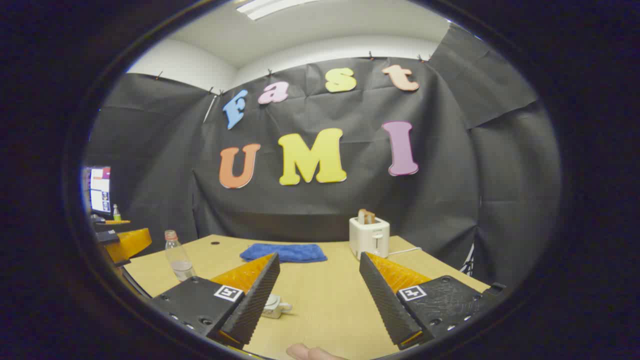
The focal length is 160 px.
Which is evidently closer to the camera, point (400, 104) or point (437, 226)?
point (437, 226)

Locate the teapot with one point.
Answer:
[274, 306]

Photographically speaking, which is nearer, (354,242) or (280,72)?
(354,242)

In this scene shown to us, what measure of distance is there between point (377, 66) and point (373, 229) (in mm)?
1204

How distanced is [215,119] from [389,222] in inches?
61.84

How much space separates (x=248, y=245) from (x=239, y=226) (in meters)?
0.204

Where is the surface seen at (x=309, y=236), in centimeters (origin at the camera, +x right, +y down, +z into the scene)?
(-6.2, 32.0, 80.7)

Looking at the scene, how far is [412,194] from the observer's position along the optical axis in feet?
2.279

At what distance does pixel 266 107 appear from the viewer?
3.177 ft

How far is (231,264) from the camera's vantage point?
49.5 cm

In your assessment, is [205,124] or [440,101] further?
[205,124]

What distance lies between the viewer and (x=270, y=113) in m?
0.944

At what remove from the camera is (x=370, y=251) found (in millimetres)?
510

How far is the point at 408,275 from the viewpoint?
0.285ft

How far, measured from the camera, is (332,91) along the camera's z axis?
88.8 centimetres

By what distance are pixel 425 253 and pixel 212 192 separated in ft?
4.150

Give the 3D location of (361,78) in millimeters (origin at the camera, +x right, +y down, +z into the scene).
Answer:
(274, -810, 845)

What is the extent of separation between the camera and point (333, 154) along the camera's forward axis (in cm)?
81.1
